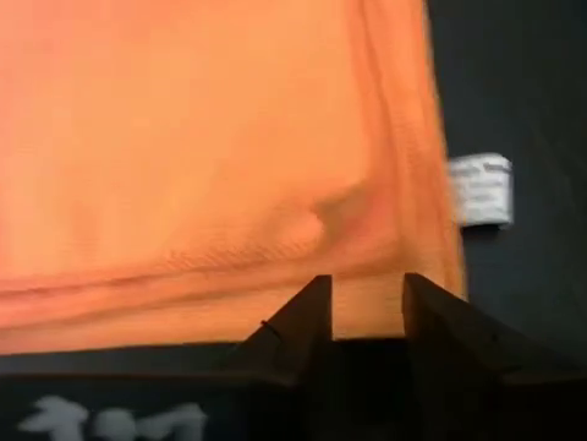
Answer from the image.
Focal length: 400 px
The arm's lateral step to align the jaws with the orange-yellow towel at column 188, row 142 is 6.2 cm left.
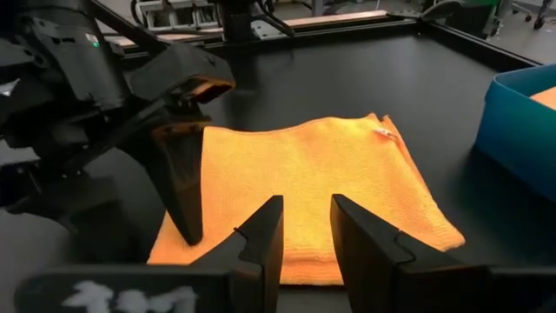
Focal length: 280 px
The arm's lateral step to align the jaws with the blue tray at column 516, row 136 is 18.2 cm right.
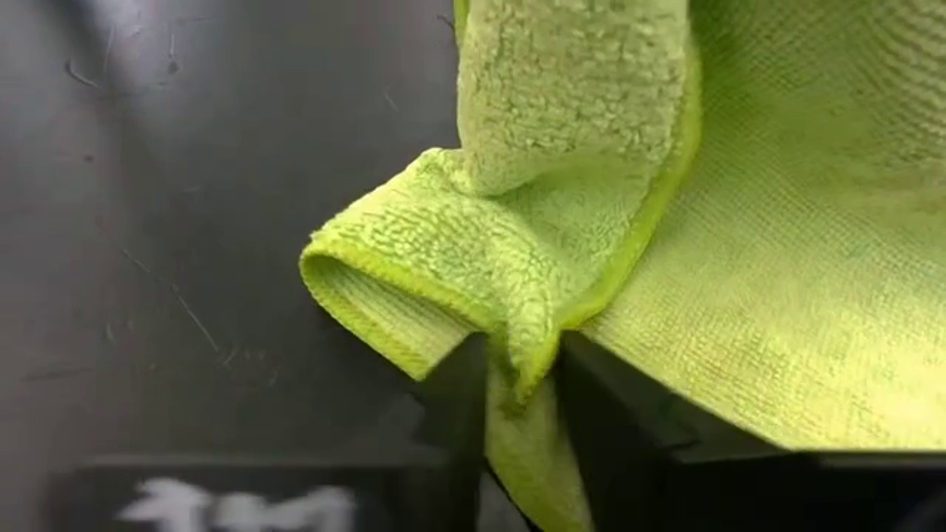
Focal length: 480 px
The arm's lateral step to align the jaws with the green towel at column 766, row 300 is 5.5 cm right.
